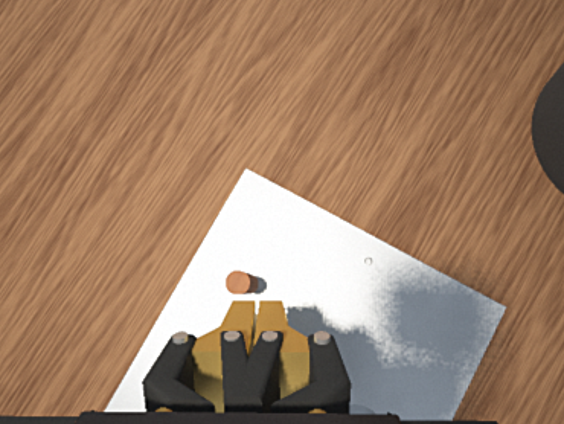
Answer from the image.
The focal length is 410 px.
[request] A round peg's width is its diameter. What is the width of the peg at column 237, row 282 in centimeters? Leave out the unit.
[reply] 1.2
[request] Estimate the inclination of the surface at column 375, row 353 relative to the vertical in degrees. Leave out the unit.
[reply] 90
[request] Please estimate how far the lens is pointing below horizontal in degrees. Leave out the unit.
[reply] 79
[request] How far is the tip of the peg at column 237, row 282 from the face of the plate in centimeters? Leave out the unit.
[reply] 4.1
